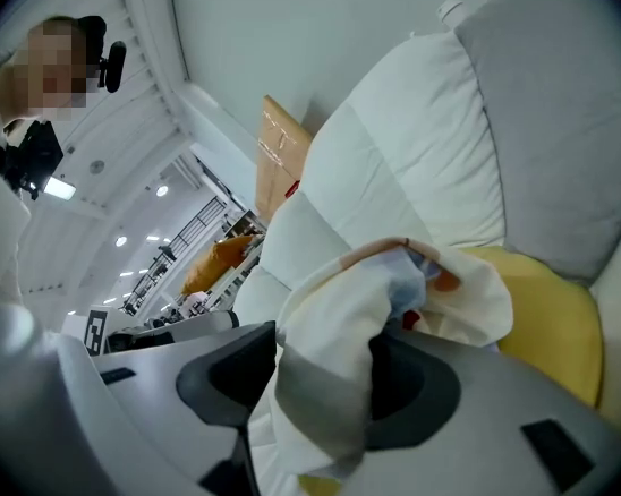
Q1. Can you measure pixel (x=230, y=224) to pixel (x=313, y=165)? (in cm) Roughly is fine. Reply in plain English.
A1. The distance separating pixel (x=230, y=224) and pixel (x=313, y=165) is roughly 295 centimetres.

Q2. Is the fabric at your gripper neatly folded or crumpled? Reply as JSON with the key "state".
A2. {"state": "crumpled"}

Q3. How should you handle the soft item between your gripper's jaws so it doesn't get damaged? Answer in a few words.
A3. Grip gently, without pulling hard

Q4. For this image, is the camera closer to pixel (x=230, y=224) or not, when compared with the cloth @ (x=399, y=288)? Yes or no?
A4. No

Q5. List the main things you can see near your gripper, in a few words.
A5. Cloth, white padded sofa, yellow cushion, grey cushion, cardboard

Q6. Assess if pixel (x=186, y=181) is at a larger distance from the camera than pixel (x=330, y=165). Yes or no?
A6. Yes

Q7. Need depth of pixel (x=431, y=109) from the camera. (in cm) Roughly is fine. Reply in plain English.
A7. Judging by eye, pixel (x=431, y=109) is 16 centimetres from the camera.

